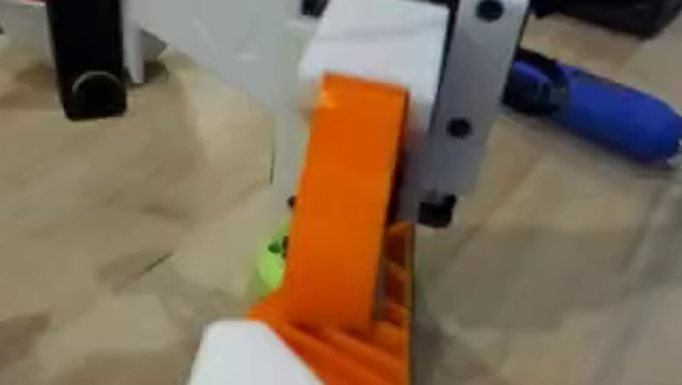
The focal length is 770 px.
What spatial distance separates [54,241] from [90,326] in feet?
0.259

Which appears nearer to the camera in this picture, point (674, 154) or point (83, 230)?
point (83, 230)

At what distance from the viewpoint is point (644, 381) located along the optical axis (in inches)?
14.97

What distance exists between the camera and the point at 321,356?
147 millimetres

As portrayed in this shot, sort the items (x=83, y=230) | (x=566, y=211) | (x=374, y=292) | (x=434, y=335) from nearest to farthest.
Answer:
(x=374, y=292) < (x=434, y=335) < (x=83, y=230) < (x=566, y=211)

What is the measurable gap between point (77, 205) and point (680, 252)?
0.377 metres

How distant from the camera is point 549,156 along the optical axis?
0.564 metres

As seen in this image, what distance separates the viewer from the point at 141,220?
1.569 ft

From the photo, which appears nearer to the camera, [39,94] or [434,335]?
[434,335]

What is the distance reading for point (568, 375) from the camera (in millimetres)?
382

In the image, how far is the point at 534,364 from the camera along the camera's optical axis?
38.8 cm

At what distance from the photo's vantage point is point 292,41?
23.4cm

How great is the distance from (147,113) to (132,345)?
241 mm

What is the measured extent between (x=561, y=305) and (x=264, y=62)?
241mm

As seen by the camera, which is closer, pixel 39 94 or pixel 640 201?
pixel 640 201

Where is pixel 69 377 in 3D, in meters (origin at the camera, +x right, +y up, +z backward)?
(-0.127, -0.087, -0.372)

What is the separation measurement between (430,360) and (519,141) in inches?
9.70

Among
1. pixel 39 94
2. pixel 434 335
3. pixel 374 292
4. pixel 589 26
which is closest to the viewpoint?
pixel 374 292

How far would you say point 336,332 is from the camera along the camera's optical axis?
0.155 metres

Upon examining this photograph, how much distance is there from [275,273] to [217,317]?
3.8cm

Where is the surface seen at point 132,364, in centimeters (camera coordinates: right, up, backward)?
(-10.0, -8.4, -38.0)

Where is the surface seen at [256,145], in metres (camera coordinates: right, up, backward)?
(-0.059, 0.032, -0.556)

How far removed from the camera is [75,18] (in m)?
0.310
